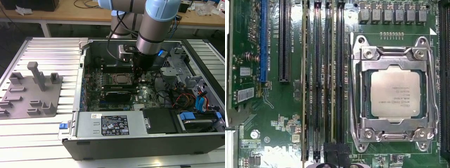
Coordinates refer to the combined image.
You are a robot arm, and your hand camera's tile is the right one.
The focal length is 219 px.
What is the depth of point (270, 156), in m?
0.189
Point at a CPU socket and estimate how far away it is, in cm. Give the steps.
Location: (395, 93)
Endpoints: (348, 92), (434, 91)
Apparent size = sqrt((434 - 348)^2 + (92 - 91)^2) = 86 px
Actual size: about 7.7 cm
Distance from the camera = focal length * actual size / apparent size = 219 * 7.7 / 86 = 19.6 cm
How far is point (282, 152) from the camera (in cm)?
19.0
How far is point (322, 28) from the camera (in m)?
0.193
